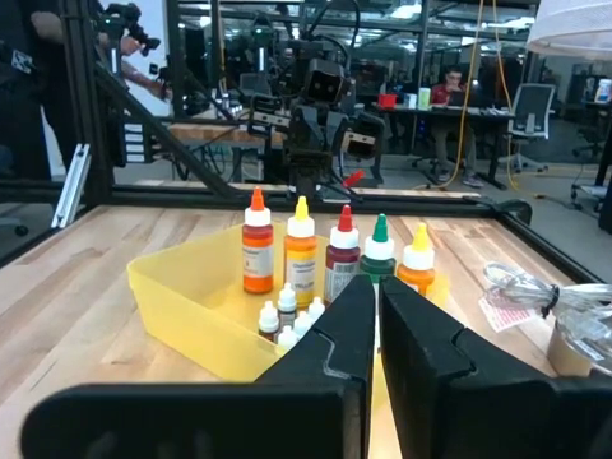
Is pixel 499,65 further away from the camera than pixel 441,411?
Yes.
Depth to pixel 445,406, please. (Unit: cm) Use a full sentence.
The camera is separated from pixel 445,406 by 6.0 cm.
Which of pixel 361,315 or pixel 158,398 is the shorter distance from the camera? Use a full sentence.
In the comparison between pixel 361,315 and pixel 158,398, the closer to the camera is pixel 158,398.
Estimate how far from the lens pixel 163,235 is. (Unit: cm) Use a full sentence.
The image puts pixel 163,235 at a depth of 63.9 cm.
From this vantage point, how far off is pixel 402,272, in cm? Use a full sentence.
Seen from the camera, pixel 402,272 lies at a depth of 36.8 cm.
